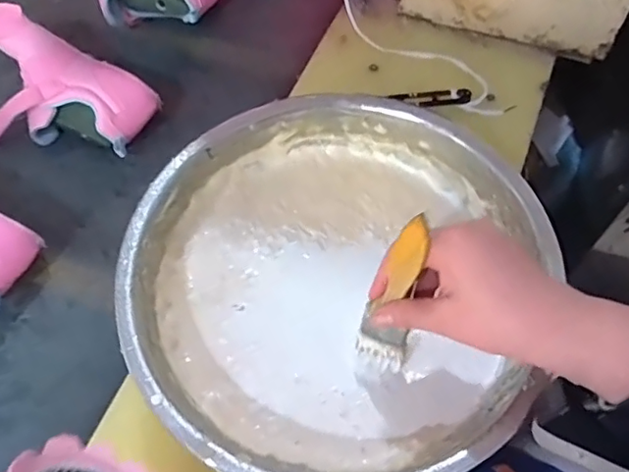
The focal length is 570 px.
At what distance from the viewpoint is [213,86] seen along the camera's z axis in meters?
0.73

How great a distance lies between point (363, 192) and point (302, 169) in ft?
0.21

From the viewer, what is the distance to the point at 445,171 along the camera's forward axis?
20.91 inches

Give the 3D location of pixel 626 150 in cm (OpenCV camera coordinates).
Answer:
(62.7, -17.2, 113.7)

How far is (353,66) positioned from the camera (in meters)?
0.68

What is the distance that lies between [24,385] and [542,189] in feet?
3.43

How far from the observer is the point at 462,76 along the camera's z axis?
659 mm

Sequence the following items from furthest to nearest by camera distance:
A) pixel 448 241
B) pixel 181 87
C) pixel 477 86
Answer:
1. pixel 181 87
2. pixel 477 86
3. pixel 448 241

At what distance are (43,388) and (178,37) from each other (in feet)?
1.59

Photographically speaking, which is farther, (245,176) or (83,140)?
(83,140)

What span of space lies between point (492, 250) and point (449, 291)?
3.6 centimetres

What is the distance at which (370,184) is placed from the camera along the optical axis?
545mm

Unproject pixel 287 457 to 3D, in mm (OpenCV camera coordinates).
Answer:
(-20, 164, 425)

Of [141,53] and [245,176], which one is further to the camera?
[141,53]

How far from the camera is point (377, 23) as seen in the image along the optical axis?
715 mm

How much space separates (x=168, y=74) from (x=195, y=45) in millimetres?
66

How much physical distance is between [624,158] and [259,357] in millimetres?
985

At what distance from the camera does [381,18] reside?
719 millimetres

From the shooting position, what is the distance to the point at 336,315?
0.48 m

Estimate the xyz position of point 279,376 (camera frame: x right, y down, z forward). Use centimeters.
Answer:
(-2.8, 11.1, 45.6)

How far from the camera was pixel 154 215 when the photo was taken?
48.0cm

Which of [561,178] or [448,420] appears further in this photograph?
[561,178]

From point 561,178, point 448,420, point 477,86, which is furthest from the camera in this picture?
point 561,178
